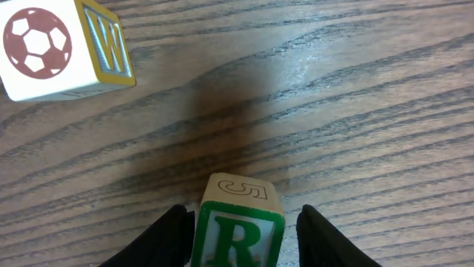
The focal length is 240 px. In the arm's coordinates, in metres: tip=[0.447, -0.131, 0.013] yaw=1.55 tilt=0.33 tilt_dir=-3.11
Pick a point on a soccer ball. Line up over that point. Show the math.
Soccer ball: at (37, 44)
Spot straight below the gripper: (235, 219)
Gap right in the image ≈ -0.062 m
Gap up in the image ≈ 0.063 m
Image right, in the arm's axes = (cos(yaw), sin(yaw)) = (cos(1.55), sin(1.55)) = (0.021, 1.000)
Image up, in the arm's axes = (-sin(yaw), cos(yaw)) = (-1.000, 0.021)
Move = gap right * image right + gap up * image up = -0.062 * (0.021, 1.000) + 0.063 * (-1.000, 0.021) = (-0.064, -0.061) m
New position = tip + move = (0.447, -0.131) + (-0.064, -0.061) = (0.383, -0.192) m
Distance to move = sqrt((-0.064)^2 + (-0.061)^2) = 0.088 m
Lined up before moving (within 0.02 m)? 0.088 >= 0.02, so no
